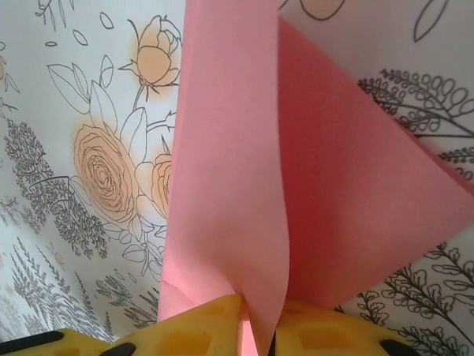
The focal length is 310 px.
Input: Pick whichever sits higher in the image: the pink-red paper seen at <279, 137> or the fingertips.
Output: the pink-red paper seen at <279, 137>
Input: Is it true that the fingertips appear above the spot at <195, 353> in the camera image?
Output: yes
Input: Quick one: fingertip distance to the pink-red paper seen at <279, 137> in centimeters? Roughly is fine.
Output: 5
